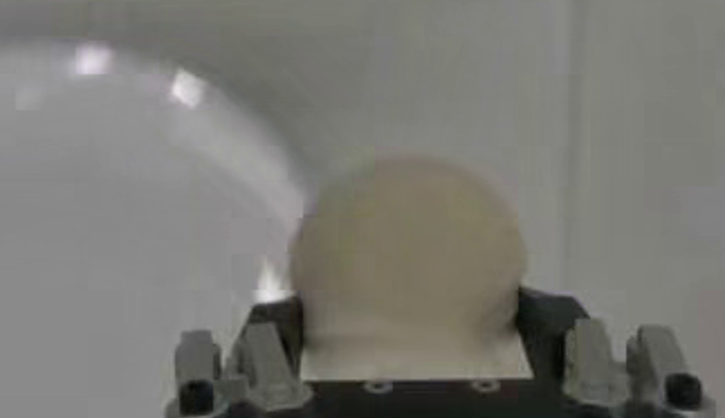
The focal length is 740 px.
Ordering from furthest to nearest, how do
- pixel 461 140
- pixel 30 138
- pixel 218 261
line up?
pixel 461 140 → pixel 218 261 → pixel 30 138

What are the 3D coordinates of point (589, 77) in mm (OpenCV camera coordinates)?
(173, -100, 552)

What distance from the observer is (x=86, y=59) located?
0.390 metres

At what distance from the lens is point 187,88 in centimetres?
41.1

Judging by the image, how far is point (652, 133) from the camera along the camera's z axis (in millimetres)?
488

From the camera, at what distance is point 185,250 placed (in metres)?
0.433

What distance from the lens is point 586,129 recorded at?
0.554 m

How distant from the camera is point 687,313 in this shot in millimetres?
459

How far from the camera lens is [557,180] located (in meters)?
0.546

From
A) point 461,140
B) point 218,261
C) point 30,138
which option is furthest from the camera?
point 461,140

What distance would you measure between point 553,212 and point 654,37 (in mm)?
144

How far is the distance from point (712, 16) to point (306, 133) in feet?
0.867

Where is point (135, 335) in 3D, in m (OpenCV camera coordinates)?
(-0.127, 0.070, 0.426)

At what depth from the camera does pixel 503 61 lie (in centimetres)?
52.1

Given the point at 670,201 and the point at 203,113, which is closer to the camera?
the point at 203,113

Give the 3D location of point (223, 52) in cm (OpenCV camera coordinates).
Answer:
(-8.3, -9.3, 43.7)

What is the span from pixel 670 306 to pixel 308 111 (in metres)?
0.260

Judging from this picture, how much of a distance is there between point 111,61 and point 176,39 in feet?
0.149

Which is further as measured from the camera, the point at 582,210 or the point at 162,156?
the point at 582,210

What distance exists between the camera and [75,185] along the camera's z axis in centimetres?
40.5

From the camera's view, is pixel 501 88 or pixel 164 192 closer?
pixel 164 192

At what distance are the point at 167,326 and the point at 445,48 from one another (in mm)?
253

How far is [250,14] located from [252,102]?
0.053m
